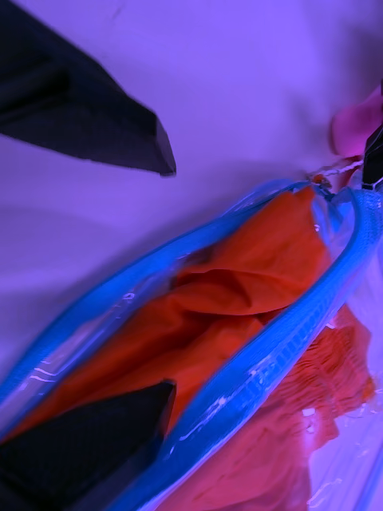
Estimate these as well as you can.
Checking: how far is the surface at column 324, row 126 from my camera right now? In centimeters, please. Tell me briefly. Looks like 22.3 cm.
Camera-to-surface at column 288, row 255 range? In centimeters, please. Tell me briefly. Estimated at 13.7 cm.
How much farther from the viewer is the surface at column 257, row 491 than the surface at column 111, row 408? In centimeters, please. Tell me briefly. Around 8.9 cm, I think.
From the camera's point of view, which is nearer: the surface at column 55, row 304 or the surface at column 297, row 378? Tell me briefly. Pretty sure it's the surface at column 55, row 304.
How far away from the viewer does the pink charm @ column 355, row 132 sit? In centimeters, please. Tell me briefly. Looks like 20.0 cm.
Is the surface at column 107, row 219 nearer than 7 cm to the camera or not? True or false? False.
